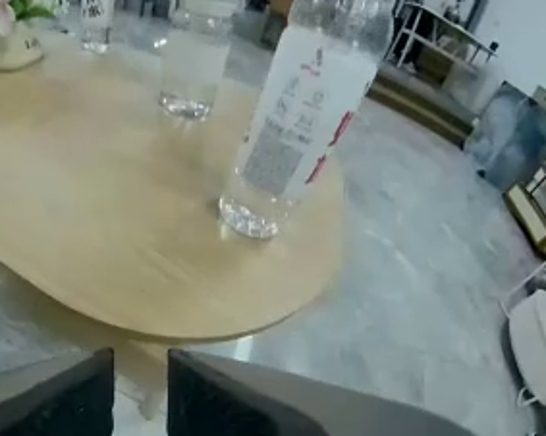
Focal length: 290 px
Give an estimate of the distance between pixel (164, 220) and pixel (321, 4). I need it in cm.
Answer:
Roughly 18.9 centimetres.
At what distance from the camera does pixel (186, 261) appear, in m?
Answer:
It's roughly 0.212 metres from the lens.
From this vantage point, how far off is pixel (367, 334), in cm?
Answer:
85.8 centimetres.
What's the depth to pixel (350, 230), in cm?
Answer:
116.3 centimetres from the camera.
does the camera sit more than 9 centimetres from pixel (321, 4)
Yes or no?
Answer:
Yes
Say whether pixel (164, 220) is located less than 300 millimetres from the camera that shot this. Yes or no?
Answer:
Yes
